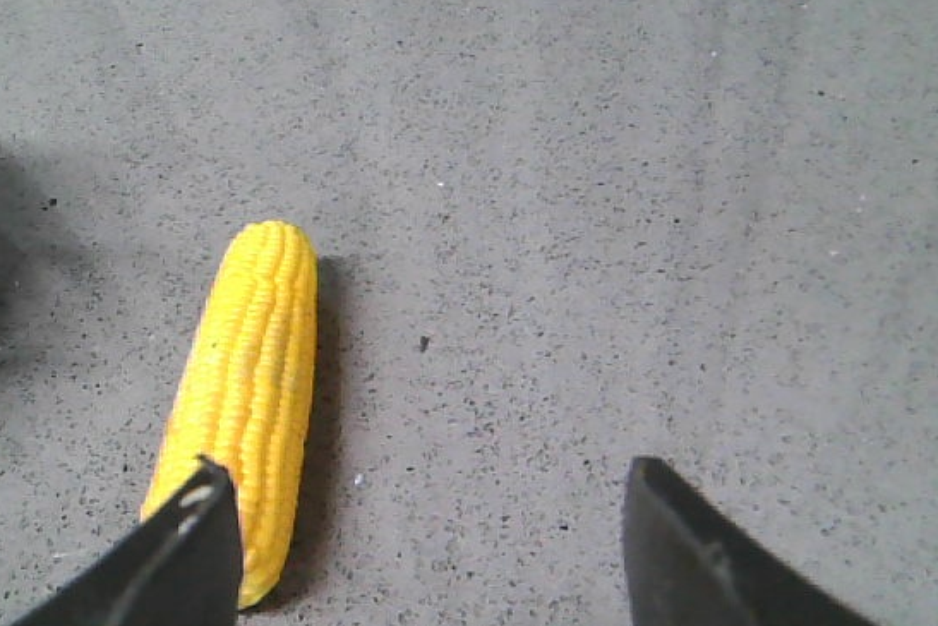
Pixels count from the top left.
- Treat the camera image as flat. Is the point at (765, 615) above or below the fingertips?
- below
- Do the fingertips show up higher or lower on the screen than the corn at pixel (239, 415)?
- lower
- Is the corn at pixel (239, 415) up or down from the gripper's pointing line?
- down
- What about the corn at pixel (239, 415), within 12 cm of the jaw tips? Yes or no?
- no
